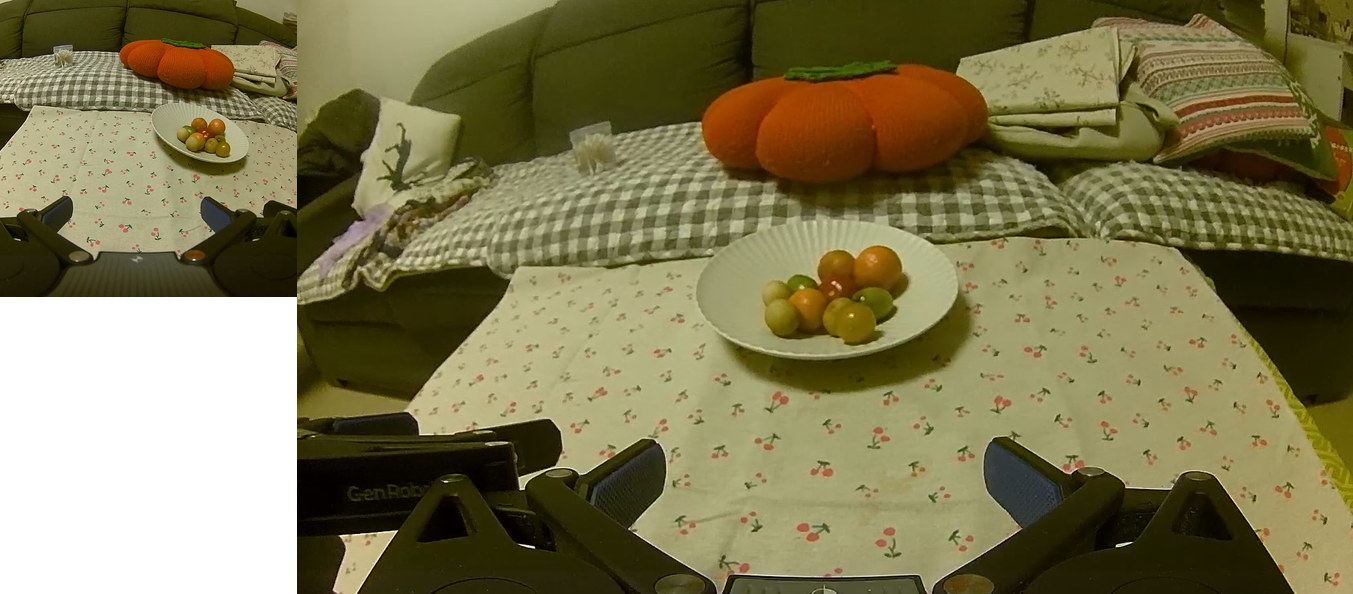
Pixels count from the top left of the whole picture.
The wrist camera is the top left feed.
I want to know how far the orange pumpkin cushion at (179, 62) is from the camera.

45.6 cm

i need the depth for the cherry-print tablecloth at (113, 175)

31.4 cm

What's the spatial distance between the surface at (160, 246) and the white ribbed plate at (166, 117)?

27.1 cm

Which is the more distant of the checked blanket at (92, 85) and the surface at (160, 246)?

the checked blanket at (92, 85)

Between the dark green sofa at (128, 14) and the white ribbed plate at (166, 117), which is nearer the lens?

the white ribbed plate

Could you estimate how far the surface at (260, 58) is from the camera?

64.1 cm

